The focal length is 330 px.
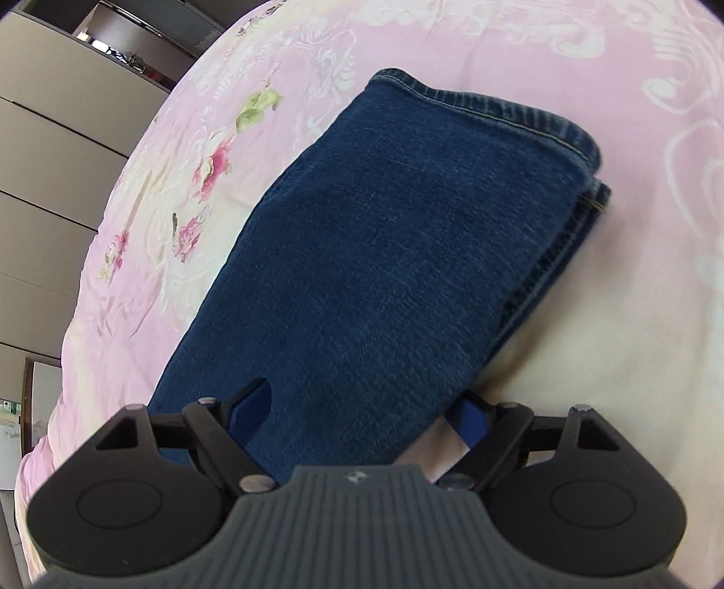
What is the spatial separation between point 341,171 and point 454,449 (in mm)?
149

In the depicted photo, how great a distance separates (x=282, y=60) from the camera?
0.370 meters

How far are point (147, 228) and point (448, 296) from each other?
0.493 meters

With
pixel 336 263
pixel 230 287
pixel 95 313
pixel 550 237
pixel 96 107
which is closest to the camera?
pixel 550 237

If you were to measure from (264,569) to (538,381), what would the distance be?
119mm

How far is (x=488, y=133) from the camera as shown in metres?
0.124

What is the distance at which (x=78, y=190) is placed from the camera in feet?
4.268

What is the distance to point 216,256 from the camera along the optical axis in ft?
0.925

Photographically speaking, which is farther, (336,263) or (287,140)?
(287,140)

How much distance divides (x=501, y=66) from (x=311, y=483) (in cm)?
24.5

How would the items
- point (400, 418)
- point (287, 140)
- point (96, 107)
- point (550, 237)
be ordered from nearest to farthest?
point (550, 237), point (400, 418), point (287, 140), point (96, 107)

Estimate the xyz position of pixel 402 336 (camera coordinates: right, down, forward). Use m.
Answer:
(0.018, 0.012, 0.133)

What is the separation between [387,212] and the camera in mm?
152

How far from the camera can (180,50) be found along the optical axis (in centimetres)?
305.6

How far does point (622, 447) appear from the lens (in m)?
0.059

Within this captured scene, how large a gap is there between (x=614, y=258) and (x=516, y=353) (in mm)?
59

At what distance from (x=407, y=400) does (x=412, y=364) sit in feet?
0.047

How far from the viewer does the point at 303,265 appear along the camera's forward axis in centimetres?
17.6

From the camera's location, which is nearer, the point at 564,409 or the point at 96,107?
the point at 564,409

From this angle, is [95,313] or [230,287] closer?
[230,287]

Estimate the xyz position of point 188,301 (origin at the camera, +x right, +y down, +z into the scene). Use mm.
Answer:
(-157, -4, 294)

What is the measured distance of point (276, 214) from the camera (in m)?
0.198

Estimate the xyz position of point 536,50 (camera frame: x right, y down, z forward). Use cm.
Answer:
(12.0, -16.9, 15.5)
